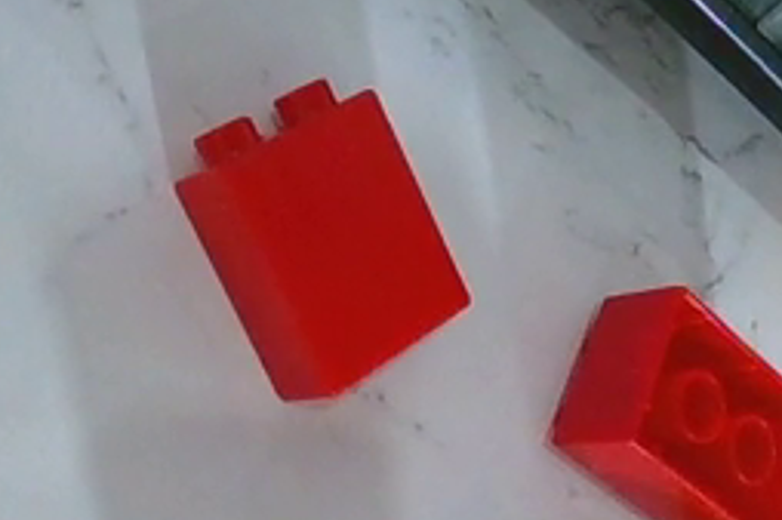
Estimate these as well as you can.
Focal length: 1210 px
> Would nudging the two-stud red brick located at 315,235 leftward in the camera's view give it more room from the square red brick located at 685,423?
yes
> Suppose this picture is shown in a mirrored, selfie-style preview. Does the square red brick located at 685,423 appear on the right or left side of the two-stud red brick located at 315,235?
left
